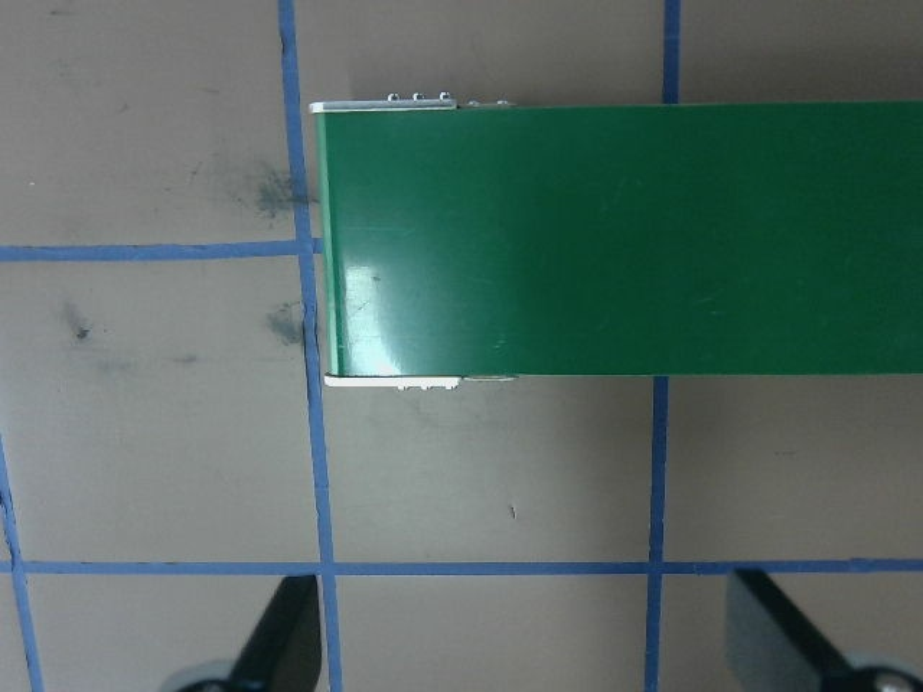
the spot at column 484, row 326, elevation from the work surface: 6.9 cm
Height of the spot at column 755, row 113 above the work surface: 6.7 cm
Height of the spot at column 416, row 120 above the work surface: 6.8 cm
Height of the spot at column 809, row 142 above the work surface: 6.7 cm
